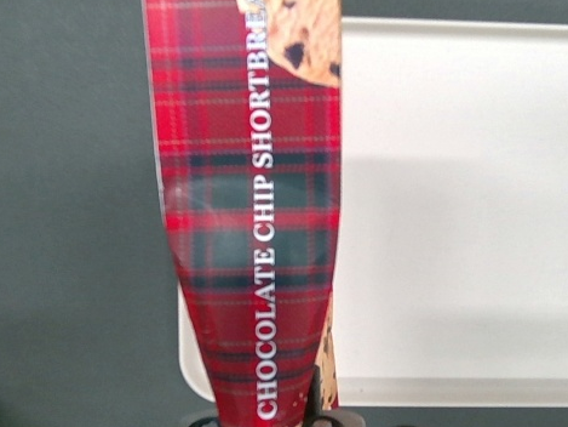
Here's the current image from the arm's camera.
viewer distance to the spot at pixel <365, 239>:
34.0 centimetres
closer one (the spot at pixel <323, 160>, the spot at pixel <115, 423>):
the spot at pixel <323, 160>
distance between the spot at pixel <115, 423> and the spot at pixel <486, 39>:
39.2 centimetres
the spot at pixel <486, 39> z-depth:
32.6 centimetres
